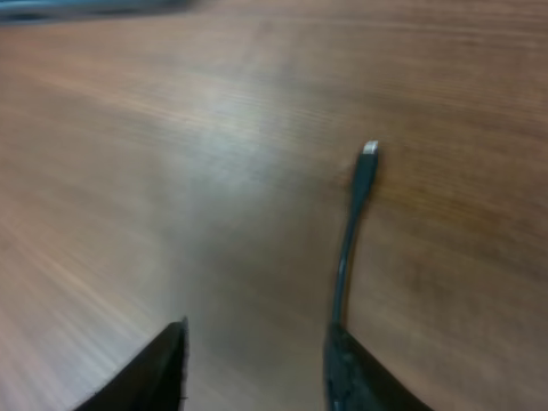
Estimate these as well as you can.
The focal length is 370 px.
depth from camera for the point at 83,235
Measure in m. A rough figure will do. 0.29 metres.
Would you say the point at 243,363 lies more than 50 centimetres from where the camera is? Nope.
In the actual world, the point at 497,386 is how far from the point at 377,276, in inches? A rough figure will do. 3 inches.
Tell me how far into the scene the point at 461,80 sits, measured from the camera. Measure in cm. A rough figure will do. 21 centimetres.
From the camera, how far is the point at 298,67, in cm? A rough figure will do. 26 centimetres.
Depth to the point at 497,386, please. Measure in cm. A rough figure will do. 17 centimetres.
